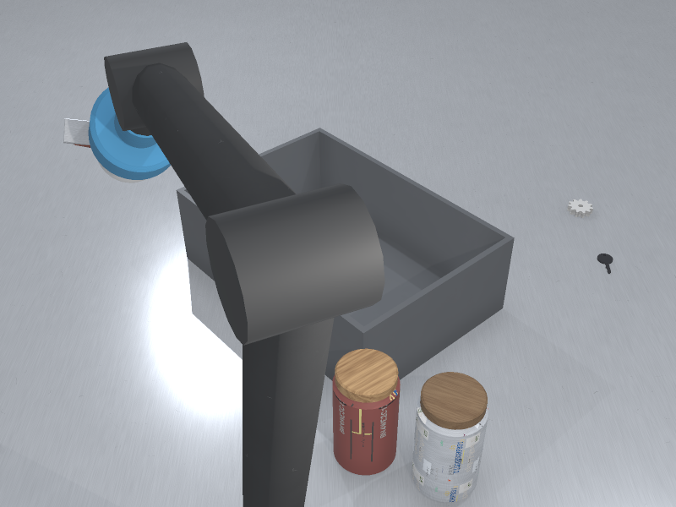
What is the depth value of the jar near (365, 411)?

I'd estimate 31.2 inches.

What is the depth value of the gear near (580, 208)?

I'd estimate 48.9 inches.

What is the depth value of the key near (605, 260)?

I'd estimate 45.3 inches.

What is the depth value of point (450, 234)?

I'd estimate 42.6 inches.

What is the depth value of point (266, 343)?

I'd estimate 13.8 inches.

What is the depth value of point (569, 241)?

I'd estimate 46.9 inches.

